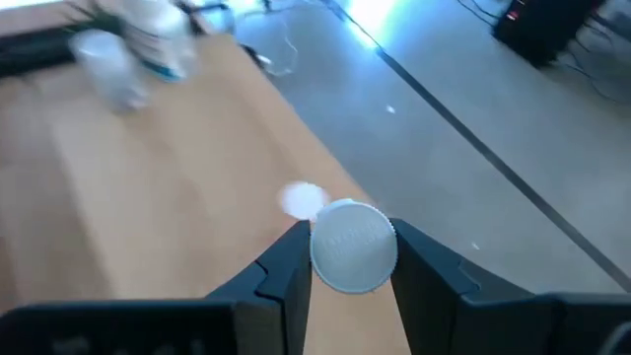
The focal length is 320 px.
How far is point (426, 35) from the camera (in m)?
2.259
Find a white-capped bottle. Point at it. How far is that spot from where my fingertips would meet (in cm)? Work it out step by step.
Where the fingertips would meet: pixel (353, 233), depth: about 10.9 cm
White-capped bottle: pixel (354, 248), depth: about 9.2 cm
Ahead = object depth - fingertip depth = 9.2 - 10.9 = -1.7 cm
Right of the fingertips: about -0.1 cm
Down from the fingertips: about 0.1 cm
Total distance = sqrt(ahead^2 + right^2 + down^2) = sqrt((-1.7)^2 + (-0.1)^2 + 0.1^2) = 1.7 cm
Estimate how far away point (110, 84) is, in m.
0.266
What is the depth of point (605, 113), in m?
2.082
